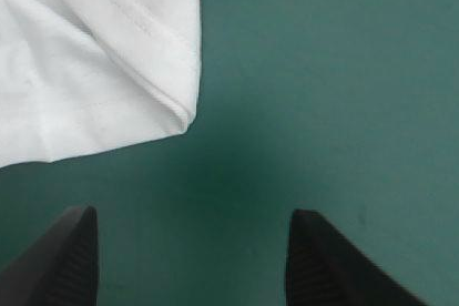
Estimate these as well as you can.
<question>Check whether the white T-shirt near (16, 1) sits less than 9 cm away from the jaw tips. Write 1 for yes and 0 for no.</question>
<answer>0</answer>
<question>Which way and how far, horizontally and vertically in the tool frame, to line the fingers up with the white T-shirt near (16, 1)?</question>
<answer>left: 7.6 cm / up: 3.1 cm</answer>
